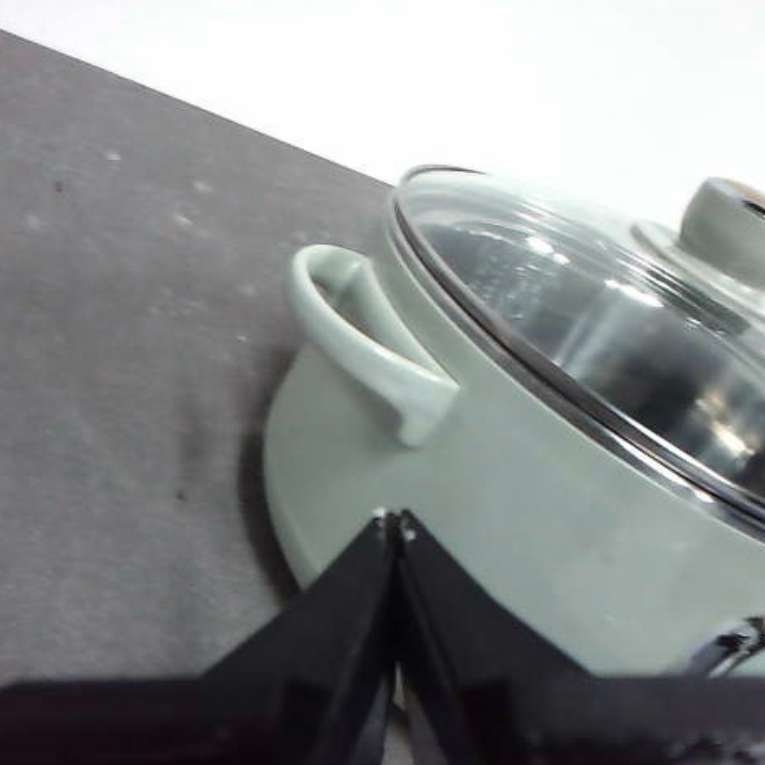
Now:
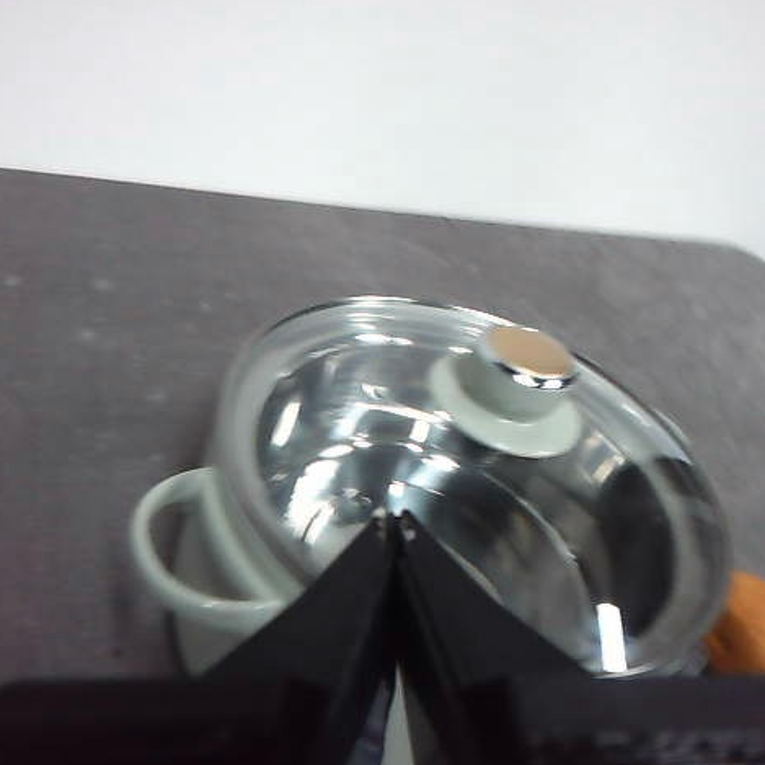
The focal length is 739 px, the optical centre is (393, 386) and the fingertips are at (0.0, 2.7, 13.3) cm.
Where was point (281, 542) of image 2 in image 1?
[479, 305]
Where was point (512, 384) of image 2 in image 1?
[760, 225]
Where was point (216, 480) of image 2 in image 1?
[375, 268]
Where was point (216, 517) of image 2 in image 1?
[379, 294]
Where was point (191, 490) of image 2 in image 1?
[347, 269]
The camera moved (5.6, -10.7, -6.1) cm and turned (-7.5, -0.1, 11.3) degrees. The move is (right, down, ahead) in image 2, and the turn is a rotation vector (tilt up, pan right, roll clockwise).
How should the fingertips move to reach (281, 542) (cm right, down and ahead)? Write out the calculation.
In image 1: (479, 305)
Lens distortion: small
Without the rotation = (479, 305) rotated by (7.5, 0.1, -11.3) degrees = (455, 190)
Disparity in y = 190 - 542 = -352 px
Pixels from centre = 190 - 386 = -196 px
Depth = (focal length · move down - pixels from centre · move ahead) / disparity = (739 · (-10.7) - (-196) · (-6.1)) / (-352) = (-7907.3 - 1195.6) / (-352) = -9102.9 / (-352) = 25.9 cm
Right of the camera = (x - centre x) · depth / focal length = (281 - 393) · 25.9 / 739 = -3.9 cm
Down from the camera = (y - centre y) · depth / focal length = (542 - 386) · 25.9 / 739 = 5.5 cm
From the fingertips = (right, down, depth) - fingertips = (-3.9, 5.5, 25.9) - (0.0, 2.7, 13.3) = (-3.9, 2.8, 12.6) cm
Between the fingers? no
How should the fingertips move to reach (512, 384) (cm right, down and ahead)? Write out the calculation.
In image 1: (760, 225)
Lens distortion: small
Without the rotation = (760, 225) rotated by (7.5, 0.1, -11.3) degrees = (728, 47)
Disparity in y = 47 - 384 = -337 px
Pixels from centre = 47 - 386 = -339 px
Depth = (focal length · move down - pixels from centre · move ahead) / disparity = (739 · (-10.7) - (-339) · (-6.1)) / (-337) = (-7907.3 - 2067.9) / (-337) = -9975.2 / (-337) = 29.6 cm
Right of the camera = (x - centre x) · depth / focal length = (512 - 393) · 29.6 / 739 = 4.8 cm
Down from the camera = (y - centre y) · depth / focal length = (384 - 386) · 29.6 / 739 = -0.1 cm
From the fingertips = (right, down, depth) - fingertips = (4.8, -0.1, 29.6) - (0.0, 2.7, 13.3) = (4.8, -2.8, 16.3) cm
Between the fingers? no
